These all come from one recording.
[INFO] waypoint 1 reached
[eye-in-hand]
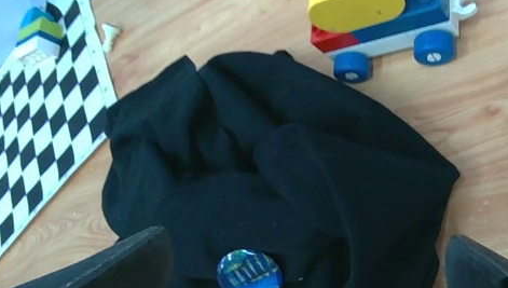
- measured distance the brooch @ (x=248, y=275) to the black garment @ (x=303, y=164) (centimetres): 8.6
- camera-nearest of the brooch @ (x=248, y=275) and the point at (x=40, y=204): brooch @ (x=248, y=275)
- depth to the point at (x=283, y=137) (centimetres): 28.9
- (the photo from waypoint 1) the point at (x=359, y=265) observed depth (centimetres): 23.8
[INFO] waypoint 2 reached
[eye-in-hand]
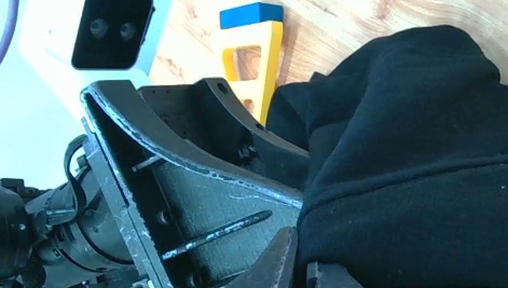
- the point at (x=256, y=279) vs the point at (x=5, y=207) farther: point at (x=5, y=207)
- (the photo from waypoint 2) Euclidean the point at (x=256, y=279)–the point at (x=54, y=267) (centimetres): 18.8
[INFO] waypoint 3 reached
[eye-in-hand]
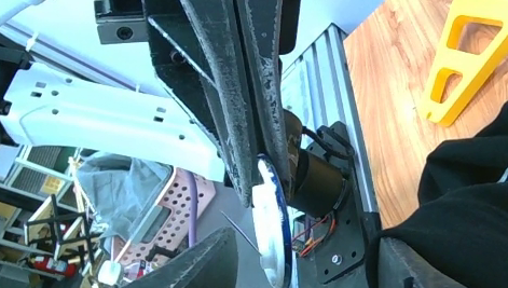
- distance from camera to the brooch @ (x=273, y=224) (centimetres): 13.3
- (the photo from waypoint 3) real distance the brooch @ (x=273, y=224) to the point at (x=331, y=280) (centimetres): 35.6
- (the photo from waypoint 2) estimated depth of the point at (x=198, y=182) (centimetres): 19.3
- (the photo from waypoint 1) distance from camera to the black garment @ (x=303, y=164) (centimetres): 27.8
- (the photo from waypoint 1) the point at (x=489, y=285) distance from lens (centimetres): 9.7
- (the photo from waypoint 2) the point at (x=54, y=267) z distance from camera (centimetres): 25.2
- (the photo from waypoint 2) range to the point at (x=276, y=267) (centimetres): 10.5
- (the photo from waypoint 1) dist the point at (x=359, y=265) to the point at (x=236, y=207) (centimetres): 9.7
